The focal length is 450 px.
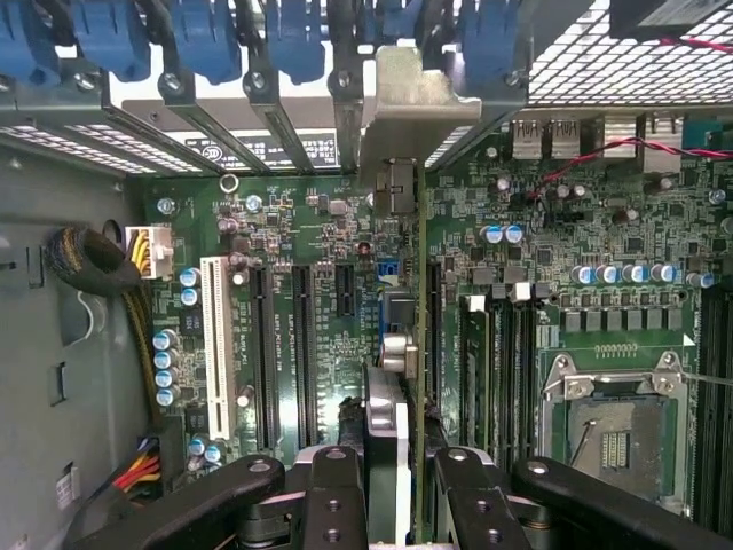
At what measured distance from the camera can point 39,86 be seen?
0.340 ft

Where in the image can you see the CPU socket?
(613, 430)

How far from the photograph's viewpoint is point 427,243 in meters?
0.22

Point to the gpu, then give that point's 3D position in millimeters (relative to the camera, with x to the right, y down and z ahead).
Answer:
(388,423), at (6, 39, 122)

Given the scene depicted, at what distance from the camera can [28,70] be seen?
9.7cm

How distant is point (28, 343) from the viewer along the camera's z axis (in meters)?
0.15

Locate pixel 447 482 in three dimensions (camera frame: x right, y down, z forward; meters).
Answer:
(0.017, 0.042, 0.094)

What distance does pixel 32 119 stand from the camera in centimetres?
11.3

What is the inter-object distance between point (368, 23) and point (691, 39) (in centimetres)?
8.0

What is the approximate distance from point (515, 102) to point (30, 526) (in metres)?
0.20

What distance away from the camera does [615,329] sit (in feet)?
0.72

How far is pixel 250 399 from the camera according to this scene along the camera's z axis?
0.22 meters

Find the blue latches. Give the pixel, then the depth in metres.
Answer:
(207, 40), 0.093 metres

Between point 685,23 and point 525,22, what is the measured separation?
3.4 cm

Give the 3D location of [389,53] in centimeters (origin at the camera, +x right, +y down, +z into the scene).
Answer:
(0.6, -5.2, 10.3)

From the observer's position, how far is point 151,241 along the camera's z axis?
0.633ft

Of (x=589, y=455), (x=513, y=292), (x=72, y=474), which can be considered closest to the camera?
(x=72, y=474)

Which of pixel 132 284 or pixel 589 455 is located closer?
pixel 132 284

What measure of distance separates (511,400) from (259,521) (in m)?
0.16

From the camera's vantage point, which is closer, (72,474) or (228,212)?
(72,474)
